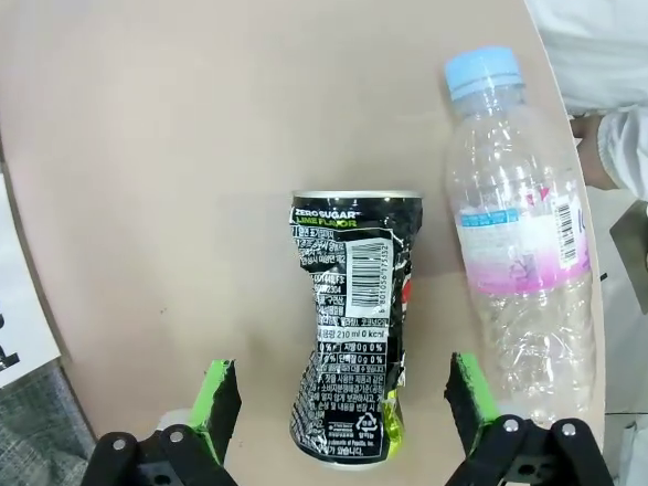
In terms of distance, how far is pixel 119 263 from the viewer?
18.3 centimetres

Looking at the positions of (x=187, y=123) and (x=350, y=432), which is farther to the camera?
(x=187, y=123)

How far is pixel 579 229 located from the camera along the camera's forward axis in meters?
0.130

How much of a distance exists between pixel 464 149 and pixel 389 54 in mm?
62

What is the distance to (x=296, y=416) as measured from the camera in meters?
0.156

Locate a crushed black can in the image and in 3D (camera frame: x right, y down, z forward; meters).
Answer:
[352, 321], at (0.010, 0.029, 0.142)

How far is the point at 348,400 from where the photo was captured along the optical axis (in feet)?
0.467

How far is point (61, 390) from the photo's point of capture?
0.185 m

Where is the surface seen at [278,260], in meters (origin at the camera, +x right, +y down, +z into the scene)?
(-0.021, 0.008, 0.183)

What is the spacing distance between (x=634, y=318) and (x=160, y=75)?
1.528 m

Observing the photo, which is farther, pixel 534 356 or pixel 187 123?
pixel 187 123

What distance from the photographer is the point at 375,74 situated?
0.569 feet

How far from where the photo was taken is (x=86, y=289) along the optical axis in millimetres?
184

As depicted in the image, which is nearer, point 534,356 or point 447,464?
point 534,356

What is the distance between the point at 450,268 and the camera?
0.182 meters

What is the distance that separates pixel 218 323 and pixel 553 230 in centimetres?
15.2

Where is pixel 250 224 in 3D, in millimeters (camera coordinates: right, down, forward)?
(-34, -8, 181)

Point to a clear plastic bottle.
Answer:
(523,233)
